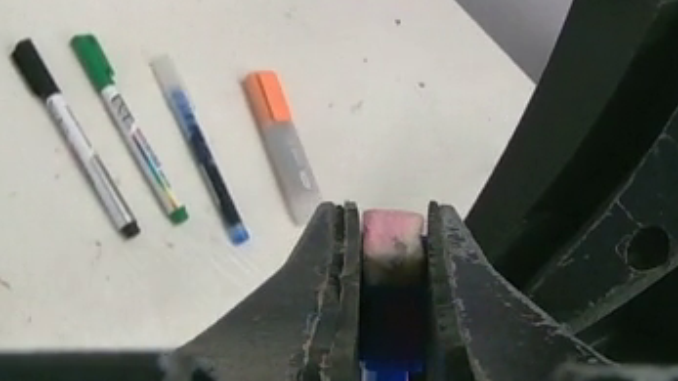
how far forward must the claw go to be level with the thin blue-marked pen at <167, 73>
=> 11.1 inches
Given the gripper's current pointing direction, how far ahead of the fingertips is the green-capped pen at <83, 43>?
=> 10.7 inches
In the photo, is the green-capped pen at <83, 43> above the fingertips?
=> Yes
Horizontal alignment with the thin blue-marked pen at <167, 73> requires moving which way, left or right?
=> Left
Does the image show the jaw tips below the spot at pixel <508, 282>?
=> No
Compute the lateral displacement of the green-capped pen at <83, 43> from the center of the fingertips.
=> Left: 8.2 inches
